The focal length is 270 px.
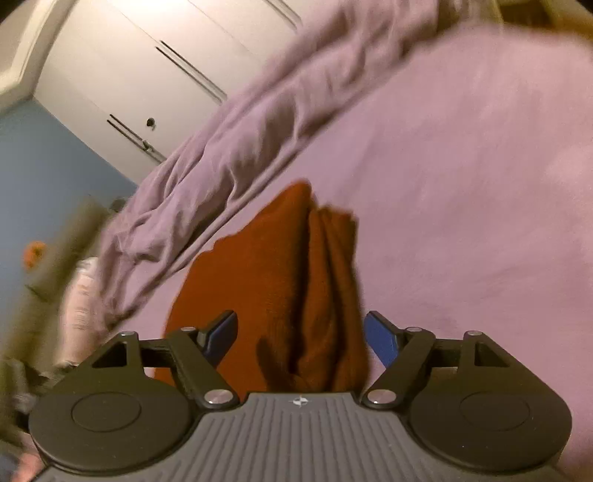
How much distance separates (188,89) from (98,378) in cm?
221.1

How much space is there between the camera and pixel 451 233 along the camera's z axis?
16.5 centimetres

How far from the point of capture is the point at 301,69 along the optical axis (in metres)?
0.431

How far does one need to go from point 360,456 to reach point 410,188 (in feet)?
0.700

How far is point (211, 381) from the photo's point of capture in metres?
0.062

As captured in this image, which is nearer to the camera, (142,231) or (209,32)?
(142,231)

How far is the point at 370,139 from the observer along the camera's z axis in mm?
298

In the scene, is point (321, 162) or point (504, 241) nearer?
point (504, 241)

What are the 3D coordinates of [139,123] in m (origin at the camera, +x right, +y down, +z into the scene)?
(-1.325, -1.051, 1.846)

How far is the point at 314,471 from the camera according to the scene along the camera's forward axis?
3.6 centimetres

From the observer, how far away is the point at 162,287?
62.1 cm

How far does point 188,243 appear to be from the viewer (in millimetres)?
580

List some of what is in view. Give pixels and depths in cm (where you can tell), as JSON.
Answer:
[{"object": "bed", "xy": [463, 223], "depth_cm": 16.2}, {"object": "rust-brown garment", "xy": [282, 281]}]

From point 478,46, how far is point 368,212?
1.025 ft

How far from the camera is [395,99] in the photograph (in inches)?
12.24

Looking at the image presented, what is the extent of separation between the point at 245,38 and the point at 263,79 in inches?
58.56

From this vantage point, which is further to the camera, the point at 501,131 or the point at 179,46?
the point at 179,46

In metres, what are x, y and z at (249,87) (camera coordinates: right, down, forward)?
(-0.165, -0.533, 0.786)
